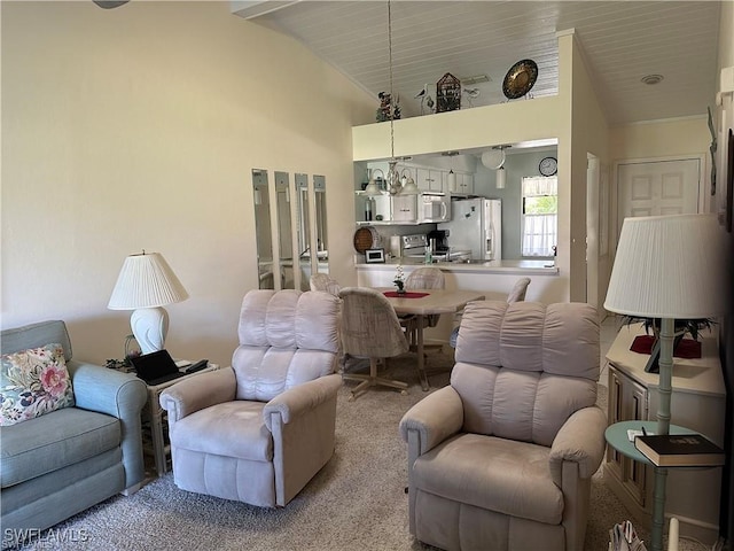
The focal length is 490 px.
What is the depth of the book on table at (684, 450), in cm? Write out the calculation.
Edges: (637, 450), (723, 450)
True size ≈ 28.9 cm
Apparent size = 723 − 637 = 86 px
Distance from the camera = focal length × true size / apparent size = 490 × 28.9 / 86 = 164.7 cm
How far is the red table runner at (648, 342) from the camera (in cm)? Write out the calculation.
Edges: (630, 344), (701, 349)
True size ≈ 37.6 cm
Apparent size = √((701 − 630)² + (349 − 344)²) = 71 px
Distance from the camera = focal length × true size / apparent size = 490 × 37.6 / 71 = 259.5 cm
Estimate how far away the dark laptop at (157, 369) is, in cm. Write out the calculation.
Edges: (136, 375), (174, 360)
True size ≈ 24.7 cm
Apparent size = √((174 − 136)² + (375 − 360)²) = 41 px
Distance from the camera = focal length × true size / apparent size = 490 × 24.7 / 41 = 295.2 cm
